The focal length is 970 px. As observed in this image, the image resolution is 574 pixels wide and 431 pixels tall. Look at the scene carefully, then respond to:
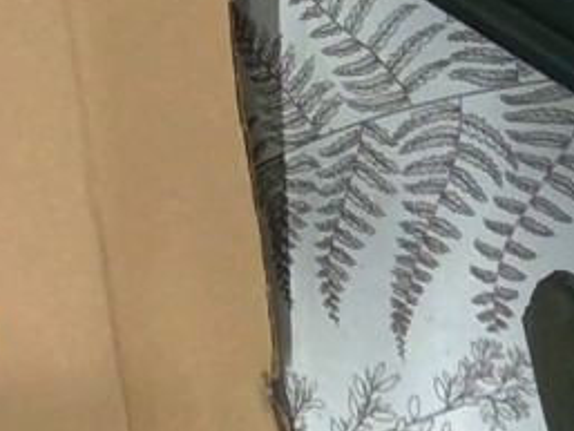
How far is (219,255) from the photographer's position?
0.227 metres

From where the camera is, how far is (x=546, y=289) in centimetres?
14.3

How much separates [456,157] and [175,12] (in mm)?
72

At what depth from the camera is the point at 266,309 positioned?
0.225 metres

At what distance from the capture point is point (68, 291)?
24.6 cm

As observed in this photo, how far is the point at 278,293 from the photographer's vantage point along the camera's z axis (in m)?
0.232

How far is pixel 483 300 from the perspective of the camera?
20.2 centimetres

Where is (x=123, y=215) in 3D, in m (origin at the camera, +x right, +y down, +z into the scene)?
(-0.040, 0.000, 0.236)

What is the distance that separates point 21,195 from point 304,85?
0.079m

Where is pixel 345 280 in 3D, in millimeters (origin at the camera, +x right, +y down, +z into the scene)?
(13, 15, 222)

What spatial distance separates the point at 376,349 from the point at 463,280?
0.027m

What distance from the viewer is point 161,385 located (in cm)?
24.0

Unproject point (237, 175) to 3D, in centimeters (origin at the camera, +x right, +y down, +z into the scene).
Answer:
(-1.1, -0.9, 22.1)

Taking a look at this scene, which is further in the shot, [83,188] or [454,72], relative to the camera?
[83,188]

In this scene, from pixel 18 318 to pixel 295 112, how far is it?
3.60 inches

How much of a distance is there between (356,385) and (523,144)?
67 millimetres

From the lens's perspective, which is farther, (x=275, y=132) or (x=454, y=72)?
(x=275, y=132)

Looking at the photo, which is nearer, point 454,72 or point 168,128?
point 454,72

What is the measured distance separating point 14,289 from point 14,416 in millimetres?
35

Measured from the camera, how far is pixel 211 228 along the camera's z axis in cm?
22.7

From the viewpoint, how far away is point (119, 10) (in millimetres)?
227
